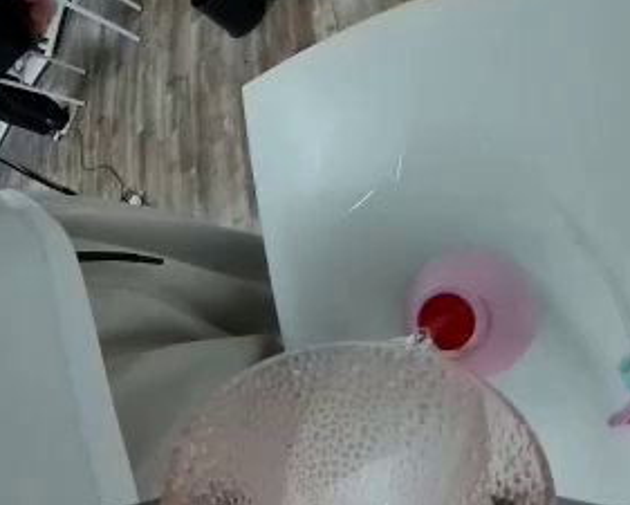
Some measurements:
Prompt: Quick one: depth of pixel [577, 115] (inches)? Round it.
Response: 9

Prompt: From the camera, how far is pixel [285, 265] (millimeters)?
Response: 336

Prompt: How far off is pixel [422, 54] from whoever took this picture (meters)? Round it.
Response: 0.29

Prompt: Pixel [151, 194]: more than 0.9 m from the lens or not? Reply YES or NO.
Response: YES

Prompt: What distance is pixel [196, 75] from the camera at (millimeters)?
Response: 1692

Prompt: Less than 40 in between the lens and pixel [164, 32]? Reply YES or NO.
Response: NO

